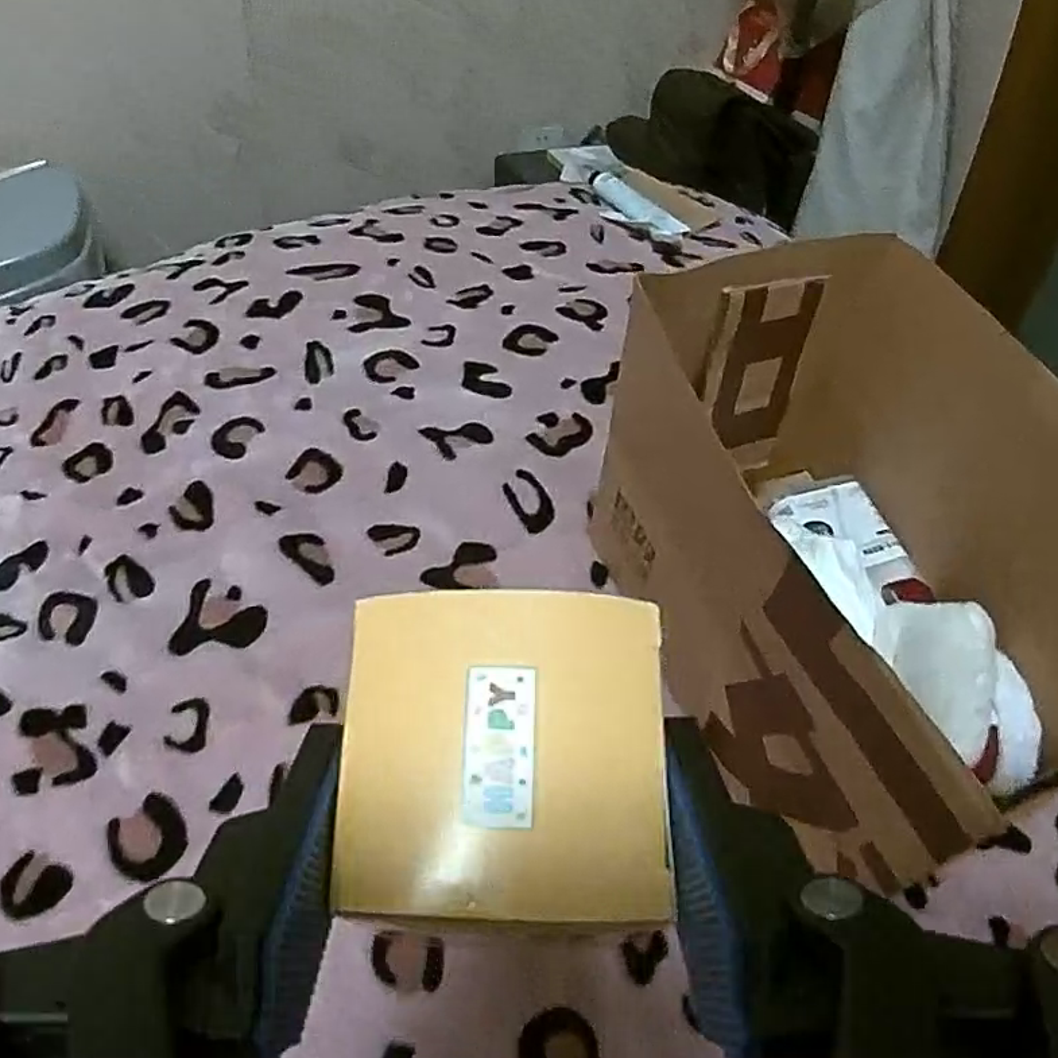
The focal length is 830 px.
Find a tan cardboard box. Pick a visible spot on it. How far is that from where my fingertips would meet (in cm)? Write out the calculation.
Where the fingertips would meet: at (503, 745), depth ≈ 13.1 cm
Tan cardboard box: at (499, 759), depth ≈ 10.1 cm
Ahead = object depth - fingertip depth = 10.1 - 13.1 = -3.0 cm
Right of the fingertips ≈ 0.0 cm
Down from the fingertips ≈ -0.6 cm
Straight-line distance = √(ahead² + right² + down²) = √((-3.0)² + 0.0² + (-0.6)²) = 3.1 cm
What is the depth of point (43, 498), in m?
0.411
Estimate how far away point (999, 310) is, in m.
1.288
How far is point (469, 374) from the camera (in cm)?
50.0
